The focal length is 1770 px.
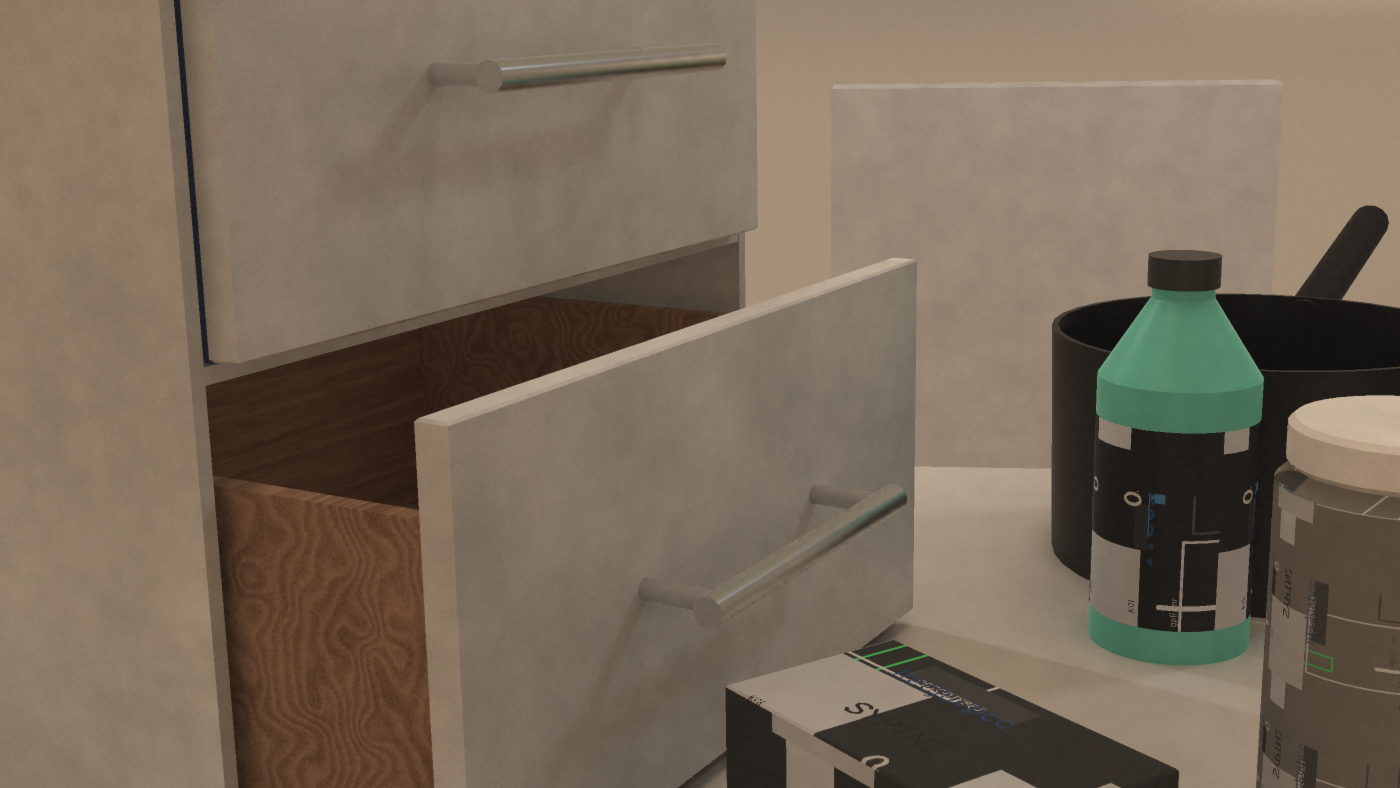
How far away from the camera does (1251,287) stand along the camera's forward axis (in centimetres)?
207.3

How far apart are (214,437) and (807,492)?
0.274 meters

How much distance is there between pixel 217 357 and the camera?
0.530 m

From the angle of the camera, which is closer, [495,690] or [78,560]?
[495,690]

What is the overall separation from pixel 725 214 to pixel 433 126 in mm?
205

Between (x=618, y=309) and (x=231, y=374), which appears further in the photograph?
(x=618, y=309)

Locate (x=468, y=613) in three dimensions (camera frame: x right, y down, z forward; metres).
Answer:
(-0.066, 0.063, 0.507)

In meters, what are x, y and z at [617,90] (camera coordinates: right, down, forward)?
(-0.032, -0.118, 0.688)

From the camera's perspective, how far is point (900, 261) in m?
0.757

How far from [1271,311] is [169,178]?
642 mm

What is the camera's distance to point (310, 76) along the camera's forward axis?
54.0cm

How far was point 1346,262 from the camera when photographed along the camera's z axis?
998mm

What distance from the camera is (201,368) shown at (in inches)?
20.82

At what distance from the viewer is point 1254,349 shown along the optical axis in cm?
96.3

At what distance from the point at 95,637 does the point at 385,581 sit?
0.120 m

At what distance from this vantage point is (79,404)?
21.76 inches

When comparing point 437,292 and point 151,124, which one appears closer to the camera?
point 151,124
